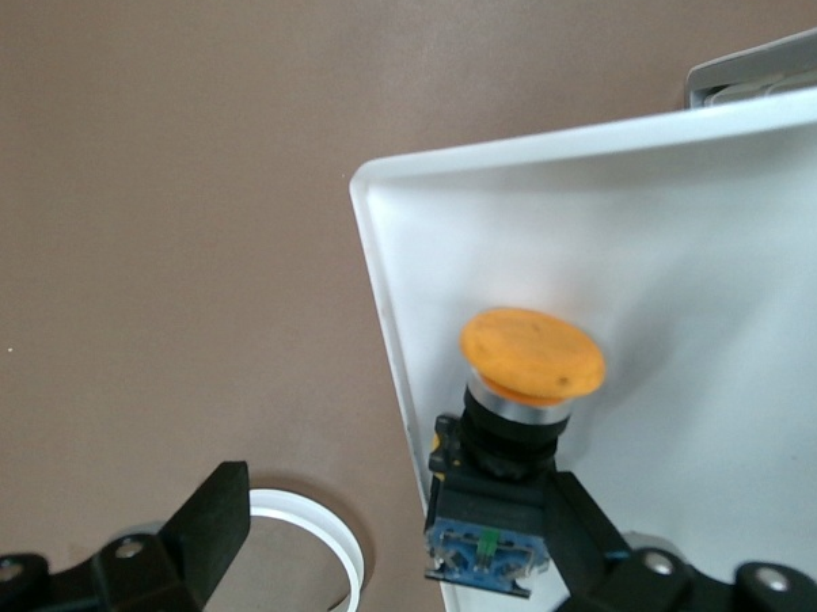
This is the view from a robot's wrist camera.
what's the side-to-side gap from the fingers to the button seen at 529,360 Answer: right by 35 millimetres
